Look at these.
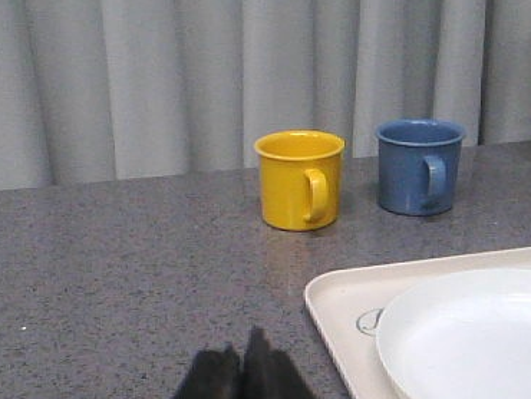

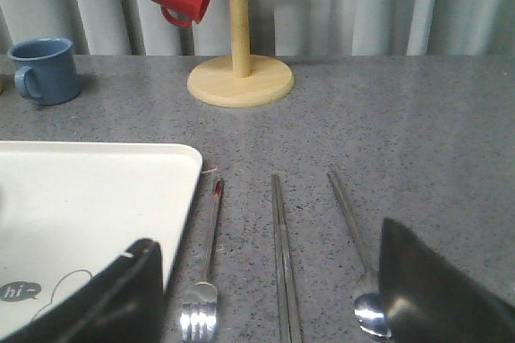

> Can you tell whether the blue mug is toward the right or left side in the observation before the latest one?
Right.
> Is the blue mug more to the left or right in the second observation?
Left.
